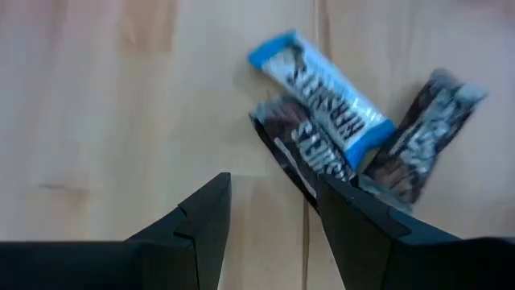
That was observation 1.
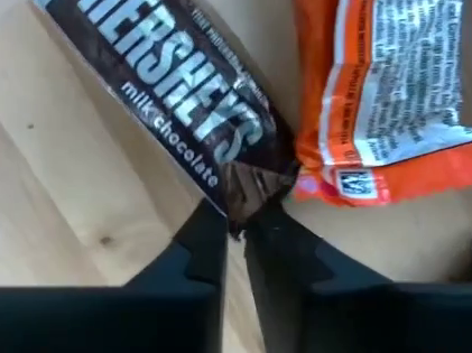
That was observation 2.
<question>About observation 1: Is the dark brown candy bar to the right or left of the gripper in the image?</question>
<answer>right</answer>
